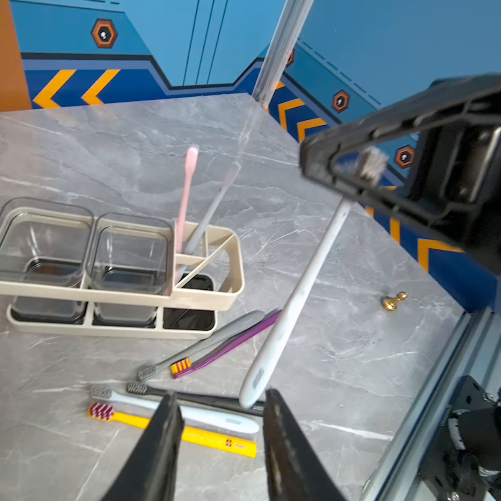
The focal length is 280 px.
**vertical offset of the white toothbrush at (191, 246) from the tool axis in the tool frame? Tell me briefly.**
The gripper should go 5 centimeters down.

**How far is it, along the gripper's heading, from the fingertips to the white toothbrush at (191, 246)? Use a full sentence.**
Along the gripper's pointing direction, the white toothbrush at (191, 246) lies ahead of the fingertips by 20 centimeters.

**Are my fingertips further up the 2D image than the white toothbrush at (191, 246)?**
No.

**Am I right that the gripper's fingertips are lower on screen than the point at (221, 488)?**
No.

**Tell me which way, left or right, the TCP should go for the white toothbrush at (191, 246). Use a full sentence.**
Aligning the TCP with the white toothbrush at (191, 246) requires a shift to the left.

